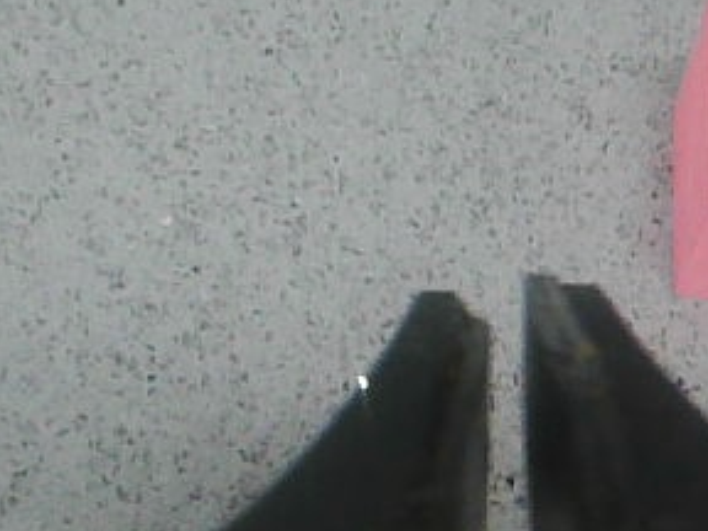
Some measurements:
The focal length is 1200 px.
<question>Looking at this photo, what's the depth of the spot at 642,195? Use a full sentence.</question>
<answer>The distance between the camera and the spot at 642,195 comes out to 34 cm.</answer>
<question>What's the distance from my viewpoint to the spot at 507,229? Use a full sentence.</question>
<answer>The depth of the spot at 507,229 is 34 cm.</answer>
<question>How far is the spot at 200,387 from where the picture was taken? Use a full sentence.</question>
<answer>Looking through the camera, the spot at 200,387 is about 33 cm away.</answer>
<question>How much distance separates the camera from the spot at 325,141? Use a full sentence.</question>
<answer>The distance between the camera and the spot at 325,141 comes out to 35 cm.</answer>
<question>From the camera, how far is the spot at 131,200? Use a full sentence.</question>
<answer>The z-distance from the camera to the spot at 131,200 is 35 cm.</answer>
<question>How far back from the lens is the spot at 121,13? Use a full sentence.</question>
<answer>The camera sees the spot at 121,13 at a depth of 37 cm.</answer>
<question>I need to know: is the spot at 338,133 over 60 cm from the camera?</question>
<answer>No.</answer>
